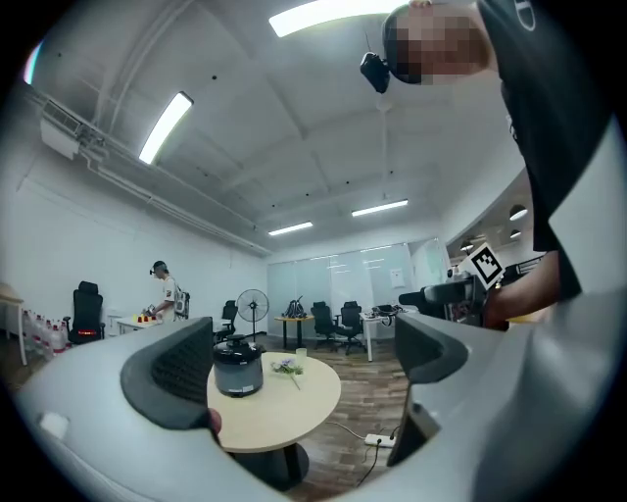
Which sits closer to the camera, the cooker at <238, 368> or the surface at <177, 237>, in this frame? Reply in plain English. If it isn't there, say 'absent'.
the cooker at <238, 368>

